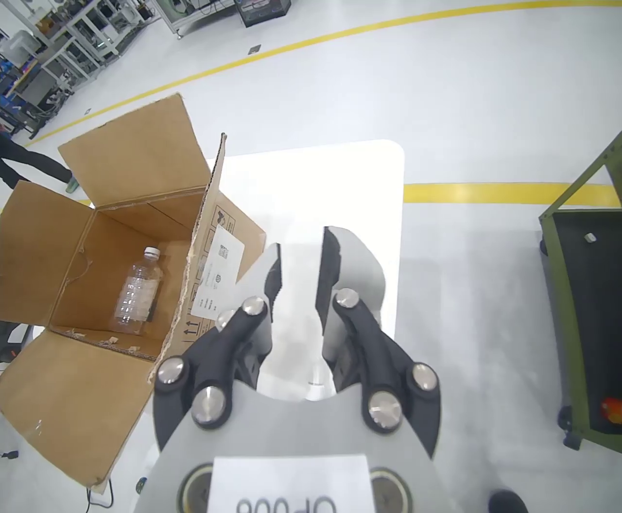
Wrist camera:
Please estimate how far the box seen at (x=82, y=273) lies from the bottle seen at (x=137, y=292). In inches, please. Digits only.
3.9
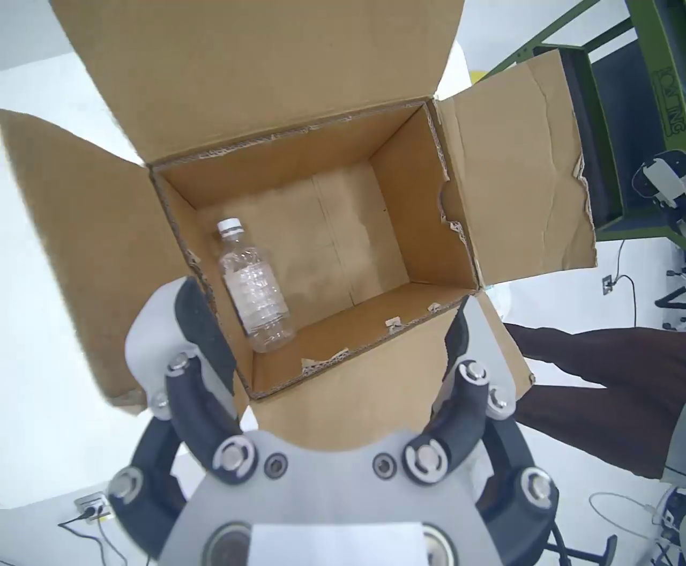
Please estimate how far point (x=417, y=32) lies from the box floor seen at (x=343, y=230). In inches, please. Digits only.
10.0
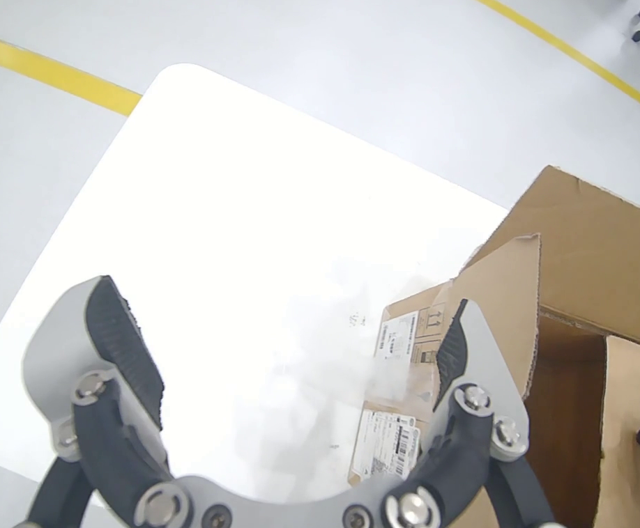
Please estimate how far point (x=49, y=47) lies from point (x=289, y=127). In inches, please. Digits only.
47.7
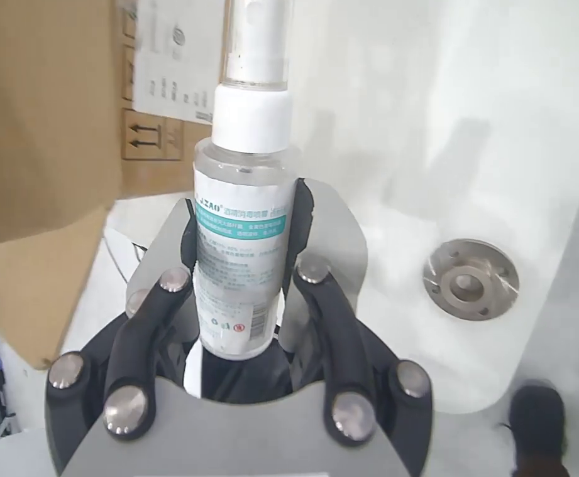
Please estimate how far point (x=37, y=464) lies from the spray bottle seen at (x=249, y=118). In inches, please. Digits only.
21.1
